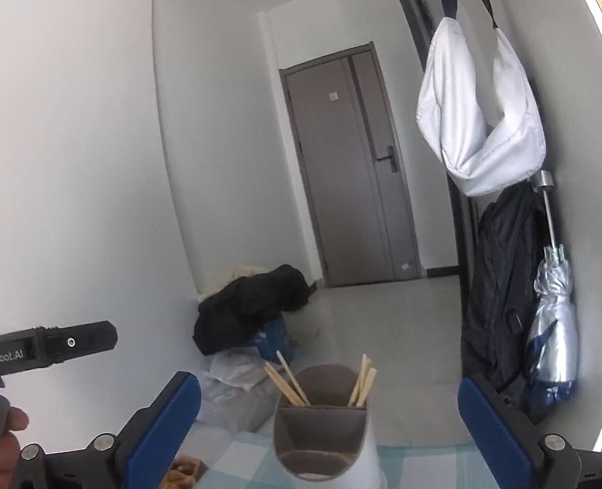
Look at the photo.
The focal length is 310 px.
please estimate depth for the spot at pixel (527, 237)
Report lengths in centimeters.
Approximately 36.7cm.
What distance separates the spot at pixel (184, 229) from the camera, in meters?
1.420m, roughly.
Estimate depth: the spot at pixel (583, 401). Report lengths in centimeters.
About 24.8cm from the camera.
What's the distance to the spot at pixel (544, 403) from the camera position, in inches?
Depth: 11.8in.
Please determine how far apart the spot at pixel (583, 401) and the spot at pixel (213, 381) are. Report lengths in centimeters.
That's roughly 136.0cm.
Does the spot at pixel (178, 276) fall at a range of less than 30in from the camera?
No.
